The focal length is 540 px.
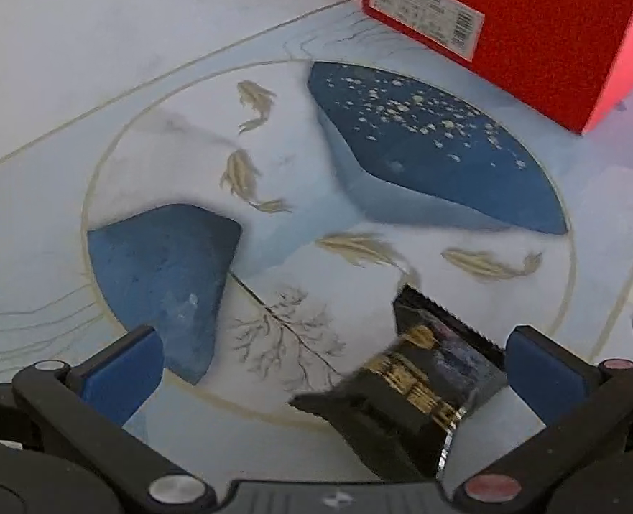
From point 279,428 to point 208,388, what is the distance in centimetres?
3.0

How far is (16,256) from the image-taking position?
0.730 ft

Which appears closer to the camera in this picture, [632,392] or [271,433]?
[632,392]

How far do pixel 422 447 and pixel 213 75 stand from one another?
0.855ft

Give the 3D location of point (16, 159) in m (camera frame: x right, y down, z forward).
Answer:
(-0.168, -0.051, 0.263)

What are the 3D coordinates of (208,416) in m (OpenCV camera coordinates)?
(-0.039, 0.058, 0.187)

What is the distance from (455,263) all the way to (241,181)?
0.365ft

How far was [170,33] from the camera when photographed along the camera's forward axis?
1.171 ft

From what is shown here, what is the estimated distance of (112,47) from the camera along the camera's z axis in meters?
0.342

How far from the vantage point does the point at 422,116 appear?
1.028 feet

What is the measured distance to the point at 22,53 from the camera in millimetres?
332

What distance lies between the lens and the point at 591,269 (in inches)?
9.65

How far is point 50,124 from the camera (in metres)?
0.283

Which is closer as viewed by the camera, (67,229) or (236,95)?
(67,229)

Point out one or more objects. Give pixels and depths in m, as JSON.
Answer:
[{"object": "snack packet", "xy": [416, 389], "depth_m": 0.164}, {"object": "box", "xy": [521, 26], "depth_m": 0.305}]

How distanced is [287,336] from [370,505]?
15.4 cm

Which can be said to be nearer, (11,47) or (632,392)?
(632,392)

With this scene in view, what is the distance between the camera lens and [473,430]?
0.624ft
